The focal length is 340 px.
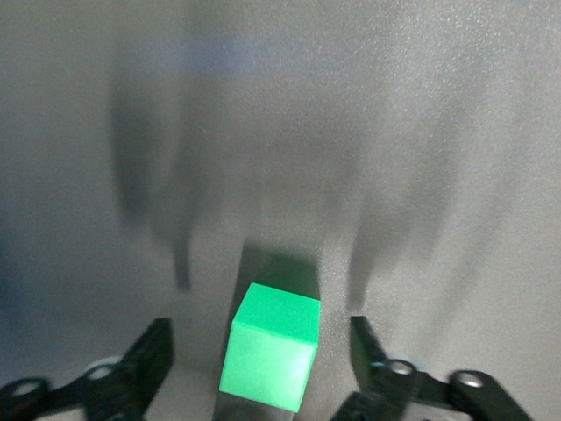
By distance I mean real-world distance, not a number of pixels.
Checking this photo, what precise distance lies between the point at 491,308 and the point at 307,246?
8.7 centimetres

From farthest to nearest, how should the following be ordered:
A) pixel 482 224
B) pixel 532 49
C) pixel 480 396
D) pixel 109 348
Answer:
1. pixel 109 348
2. pixel 482 224
3. pixel 532 49
4. pixel 480 396

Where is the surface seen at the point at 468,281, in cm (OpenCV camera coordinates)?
(8.2, 3.0, 14.9)

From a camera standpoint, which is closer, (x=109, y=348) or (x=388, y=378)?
(x=388, y=378)

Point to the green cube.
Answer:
(270, 345)

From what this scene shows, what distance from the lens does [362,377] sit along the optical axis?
0.410 feet

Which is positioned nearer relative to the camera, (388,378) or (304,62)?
(388,378)

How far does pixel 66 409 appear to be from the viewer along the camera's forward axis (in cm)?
10.1

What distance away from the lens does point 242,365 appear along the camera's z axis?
0.13 m

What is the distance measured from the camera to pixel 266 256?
16.0cm

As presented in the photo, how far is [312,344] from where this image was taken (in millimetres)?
127

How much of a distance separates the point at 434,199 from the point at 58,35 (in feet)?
0.57

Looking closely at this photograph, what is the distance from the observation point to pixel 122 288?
0.18 m

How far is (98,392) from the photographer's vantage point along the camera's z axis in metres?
0.10

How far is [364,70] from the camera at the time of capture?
0.13 m

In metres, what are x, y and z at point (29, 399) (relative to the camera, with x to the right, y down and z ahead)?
(-0.073, 0.053, 0.097)

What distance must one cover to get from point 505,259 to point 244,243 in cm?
11.4

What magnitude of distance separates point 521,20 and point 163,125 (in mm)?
143
